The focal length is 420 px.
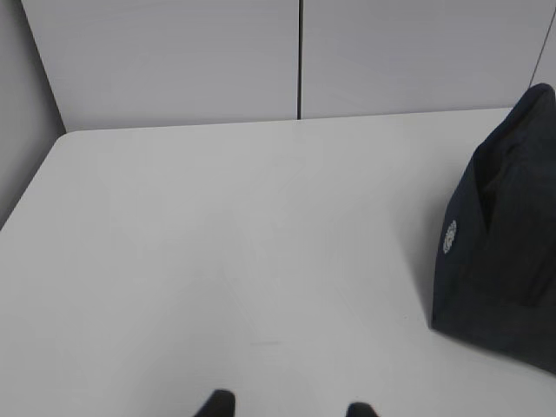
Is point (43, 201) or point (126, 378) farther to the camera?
point (43, 201)

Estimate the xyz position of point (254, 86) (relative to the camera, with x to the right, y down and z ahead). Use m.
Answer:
(-0.040, -0.171, 0.659)

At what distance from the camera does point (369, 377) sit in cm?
37.0

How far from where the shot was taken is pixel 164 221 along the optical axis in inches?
20.00

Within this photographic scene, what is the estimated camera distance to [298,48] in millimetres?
624

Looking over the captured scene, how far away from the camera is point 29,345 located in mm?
396

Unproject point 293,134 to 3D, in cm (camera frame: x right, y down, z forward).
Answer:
(1.9, -9.4, 63.7)

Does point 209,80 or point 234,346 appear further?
point 209,80

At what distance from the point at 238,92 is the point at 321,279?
0.347 m

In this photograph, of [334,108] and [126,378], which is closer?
[126,378]

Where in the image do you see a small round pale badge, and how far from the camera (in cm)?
(449, 237), 40.3 cm

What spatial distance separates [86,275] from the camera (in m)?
0.453

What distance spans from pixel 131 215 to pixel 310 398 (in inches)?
11.73

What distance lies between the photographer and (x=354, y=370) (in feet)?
1.230

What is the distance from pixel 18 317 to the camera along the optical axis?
41.8 cm

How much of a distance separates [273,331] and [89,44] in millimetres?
474

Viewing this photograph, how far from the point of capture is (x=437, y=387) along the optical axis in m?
0.364

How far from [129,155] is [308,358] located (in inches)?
15.02
